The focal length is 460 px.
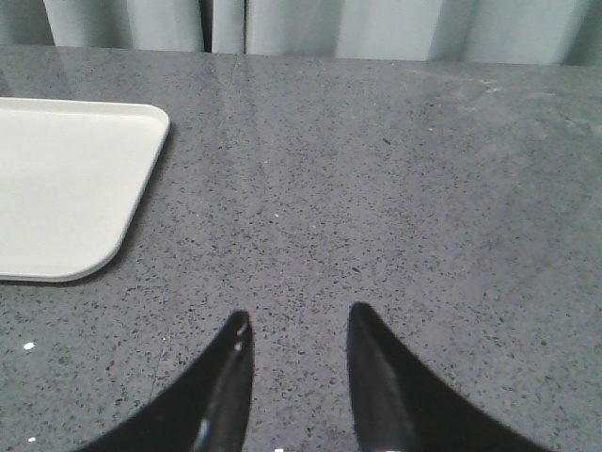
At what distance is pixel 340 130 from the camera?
0.463m

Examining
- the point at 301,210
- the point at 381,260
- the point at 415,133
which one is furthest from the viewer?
the point at 415,133

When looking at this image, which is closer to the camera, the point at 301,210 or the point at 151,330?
the point at 151,330

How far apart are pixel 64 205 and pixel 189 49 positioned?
1.004 feet

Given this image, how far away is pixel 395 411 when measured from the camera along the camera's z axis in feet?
0.230

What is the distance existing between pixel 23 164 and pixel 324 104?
0.957 feet

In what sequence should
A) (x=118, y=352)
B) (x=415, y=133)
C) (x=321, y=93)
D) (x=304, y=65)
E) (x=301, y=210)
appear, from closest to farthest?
(x=118, y=352) → (x=301, y=210) → (x=415, y=133) → (x=321, y=93) → (x=304, y=65)

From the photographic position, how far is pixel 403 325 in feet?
0.963

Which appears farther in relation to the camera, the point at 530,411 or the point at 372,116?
the point at 372,116

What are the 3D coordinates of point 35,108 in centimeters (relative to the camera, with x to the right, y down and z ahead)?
(-25.8, -10.4, 45.9)

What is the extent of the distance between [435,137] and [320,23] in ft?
0.755

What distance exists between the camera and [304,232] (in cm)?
35.3

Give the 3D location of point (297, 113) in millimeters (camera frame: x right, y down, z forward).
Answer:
(0, -106, 485)

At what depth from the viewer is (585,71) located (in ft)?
1.914

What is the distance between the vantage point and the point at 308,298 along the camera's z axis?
306mm

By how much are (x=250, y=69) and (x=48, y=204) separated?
0.291 metres

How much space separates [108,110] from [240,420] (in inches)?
17.00

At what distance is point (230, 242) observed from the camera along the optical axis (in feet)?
1.122

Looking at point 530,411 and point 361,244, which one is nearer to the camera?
point 530,411

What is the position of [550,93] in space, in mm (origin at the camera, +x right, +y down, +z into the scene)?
(289, -139, 535)

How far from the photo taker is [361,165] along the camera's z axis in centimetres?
42.0

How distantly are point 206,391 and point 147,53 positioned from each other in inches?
22.72

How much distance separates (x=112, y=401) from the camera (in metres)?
0.252
